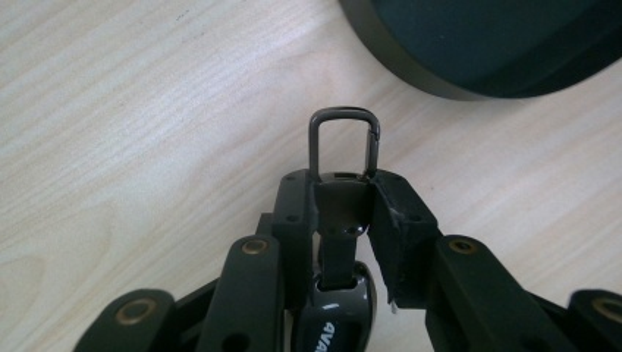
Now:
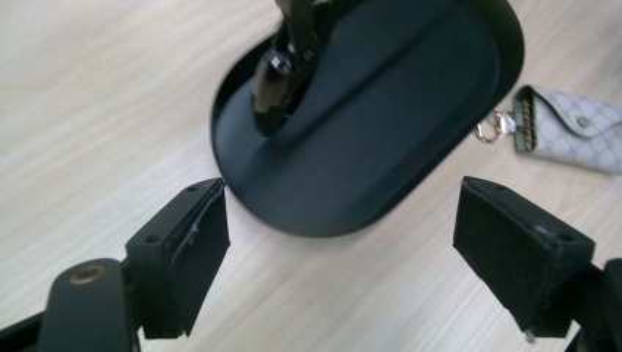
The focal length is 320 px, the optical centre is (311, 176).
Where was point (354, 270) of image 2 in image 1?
[498, 152]
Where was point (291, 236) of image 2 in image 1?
[423, 92]
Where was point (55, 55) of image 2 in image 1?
out of view
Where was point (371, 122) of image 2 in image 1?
out of view
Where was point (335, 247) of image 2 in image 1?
[480, 116]
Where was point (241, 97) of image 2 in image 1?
out of view
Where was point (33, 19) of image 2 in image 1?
out of view
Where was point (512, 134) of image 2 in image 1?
out of view
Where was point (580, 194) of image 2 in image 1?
out of view
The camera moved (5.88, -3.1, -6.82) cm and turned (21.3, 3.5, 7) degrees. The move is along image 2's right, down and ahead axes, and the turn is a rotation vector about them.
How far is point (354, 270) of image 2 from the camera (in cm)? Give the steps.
In image 1: (498, 152)
Lens distortion: small
With the camera's turn undone = (498, 152) rotated by (-21.3, -3.5, -7) degrees = (480, 250)
Parallax in x = 480 − 354 = 126 px
Pixels from centre = 480 − 311 = 169 px
Depth = (focal length × move right − pixels from centre × move ahead) ÷ parallax = (320 × 5.88 − 169 × (-6.82)) ÷ 126 = (1881.6 − (-1152.58)) ÷ 126 = 3034.18 ÷ 126 = 24.1 cm
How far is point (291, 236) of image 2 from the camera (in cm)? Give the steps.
In image 1: (423, 92)
Lens distortion: small
With the camera's turn undone = (423, 92) rotated by (-21.3, -3.5, -7) degrees = (395, 202)
Parallax in x = 395 − 291 = 104 px
Pixels from centre = 395 − 311 = 84 px
Depth = (focal length × move right − pixels from centre × move ahead) ÷ parallax = (320 × 5.88 − 84 × (-6.82)) ÷ 104 = (1881.6 − (-572.88)) ÷ 104 = 2454.48 ÷ 104 = 23.6 cm
